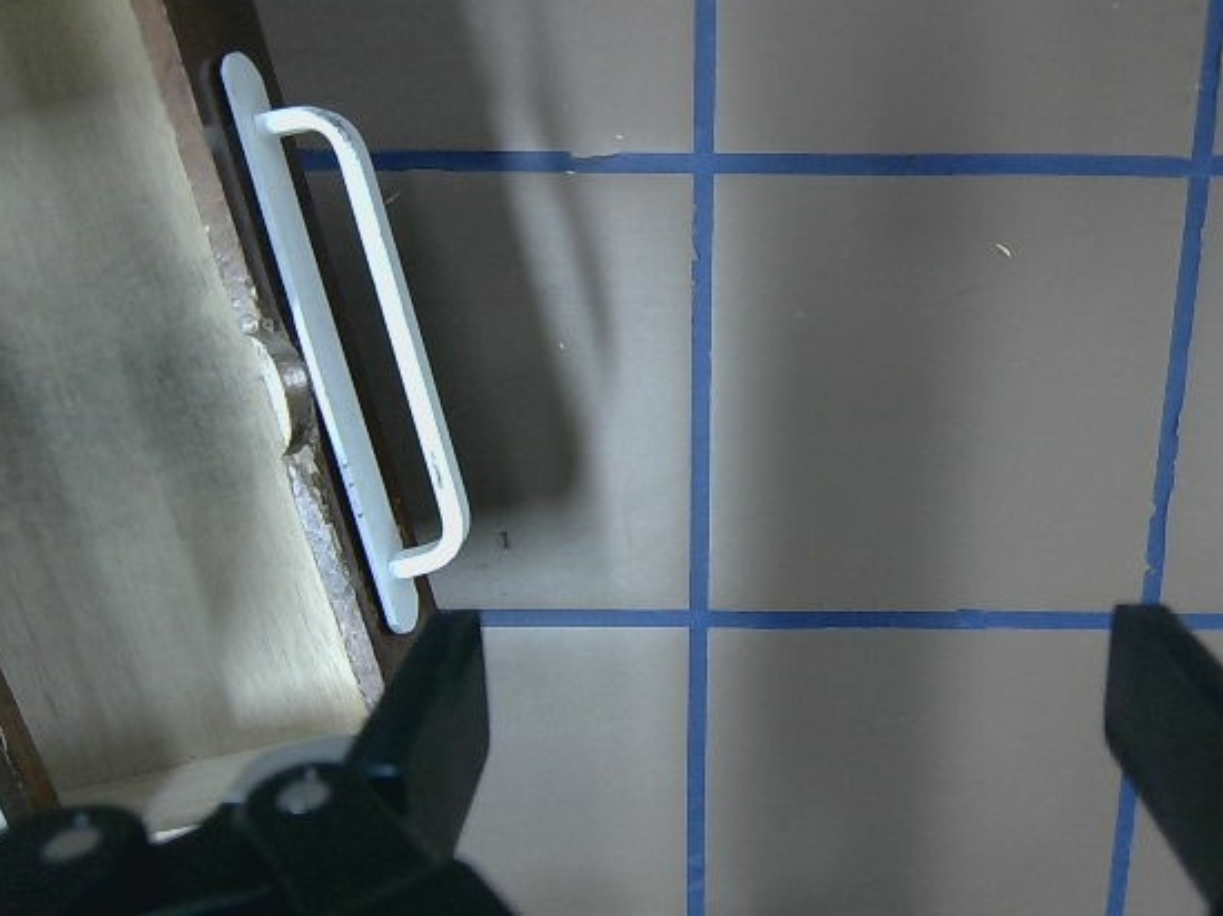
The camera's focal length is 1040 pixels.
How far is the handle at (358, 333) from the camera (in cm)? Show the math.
Physical size ≈ 17.4 cm
Endpoints: (292, 107), (428, 570)
Apparent size = √((428 - 292)² + (570 - 107)²) = 483 px
Depth = focal length · physical size / apparent size = 1040 · 17.4 / 483 = 37.5 cm
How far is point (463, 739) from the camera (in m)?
0.13
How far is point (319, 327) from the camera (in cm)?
36.7
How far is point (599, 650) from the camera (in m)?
0.55
